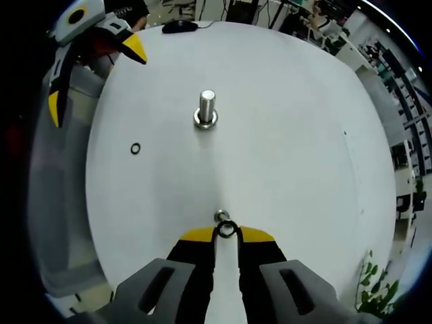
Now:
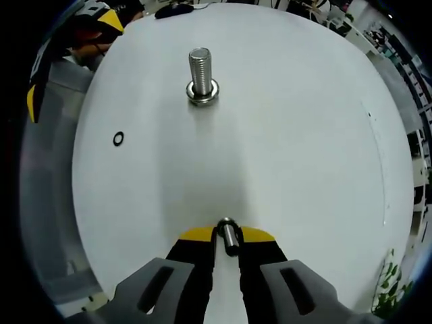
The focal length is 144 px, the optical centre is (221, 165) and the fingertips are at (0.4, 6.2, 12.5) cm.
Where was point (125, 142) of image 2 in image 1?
[140, 152]
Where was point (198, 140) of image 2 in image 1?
[202, 157]
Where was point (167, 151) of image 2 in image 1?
[177, 163]
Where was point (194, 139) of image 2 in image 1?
[198, 156]
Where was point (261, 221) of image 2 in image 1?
[251, 219]
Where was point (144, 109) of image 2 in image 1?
[156, 125]
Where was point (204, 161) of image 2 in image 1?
[206, 173]
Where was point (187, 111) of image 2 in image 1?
[193, 132]
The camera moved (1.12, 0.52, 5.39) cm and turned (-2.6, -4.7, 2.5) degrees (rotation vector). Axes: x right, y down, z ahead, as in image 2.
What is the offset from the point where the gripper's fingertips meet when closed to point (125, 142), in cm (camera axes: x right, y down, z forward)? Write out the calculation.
Match in image 1: (140, 152)
Lens distortion: too large to triangulate
Depth by eye ≈ 14.1 cm
Right of the camera ≈ -11.4 cm
Down from the camera ≈ -2.7 cm
Offset = (right, down, depth) − fingertips = (-11.4, -2.7, 14.1) − (0.4, 6.2, 12.5) = (-11.8, -8.9, 1.6) cm
Between the fingers? no
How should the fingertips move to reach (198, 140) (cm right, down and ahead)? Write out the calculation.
Match in image 1: (202, 157)
Lens distortion: small
Corrected for the turn = (202, 157) rotated by (2.6, 4.7, -2.5) degrees = (213, 151)
Disparity in x = 213 − 198 = 15 px
Pixels from centre = 213 − 221 = -8 px
Depth = (focal length × move right − pixels from centre × move ahead) / disparity = (144 × 1.12 − (-8) × 5.39) / 15 = (161.28 − (-43.12)) / 15 = 204.4 / 15 = 13.6 cm
Right of the camera = (x − centre x) × depth / focal length = (198 − 221) × 13.6 / 144 = -2.2 cm
Down from the camera = (y − centre y) × depth / focal length = (140 − 165) × 13.6 / 144 = -2.4 cm
Offset = (right, down, depth) − fingertips = (-2.2, -2.4, 13.6) − (0.4, 6.2, 12.5) = (-2.6, -8.6, 1.1) cm
Between the fingers? no
